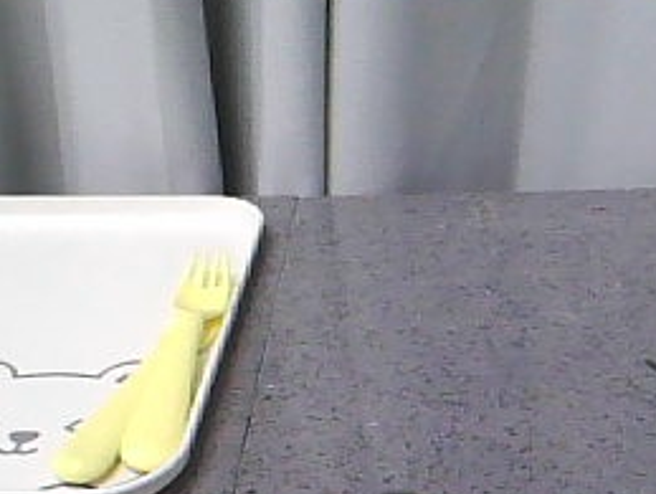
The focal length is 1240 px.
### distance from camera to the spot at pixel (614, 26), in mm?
684 mm

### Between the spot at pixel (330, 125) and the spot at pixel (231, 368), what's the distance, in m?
0.21 m

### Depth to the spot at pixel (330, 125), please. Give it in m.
0.71 m

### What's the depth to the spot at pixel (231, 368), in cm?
54 cm

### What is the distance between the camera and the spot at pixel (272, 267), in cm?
63 cm

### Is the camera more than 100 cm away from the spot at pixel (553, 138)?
no

